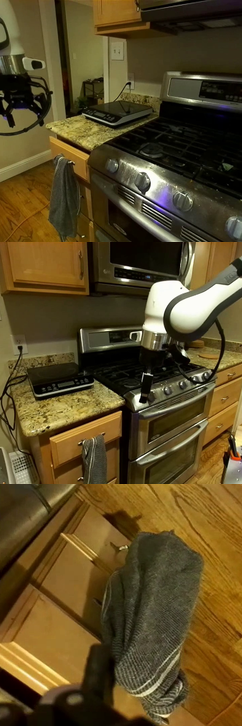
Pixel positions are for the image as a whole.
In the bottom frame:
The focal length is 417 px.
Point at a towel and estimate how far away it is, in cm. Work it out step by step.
Position in the image: (152, 614)
Edge pixels: (102, 620), (188, 630)
Size in the image = √((188 − 102)² + (630 − 620)²) = 87 px
Real size ≈ 12.2 cm
Distance from the camera = focal length × real size ÷ size in the image = 417 × 12.2 ÷ 87 = 58.5 cm
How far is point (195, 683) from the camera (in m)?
1.47
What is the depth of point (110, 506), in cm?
117.7
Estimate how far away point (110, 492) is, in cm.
115.8
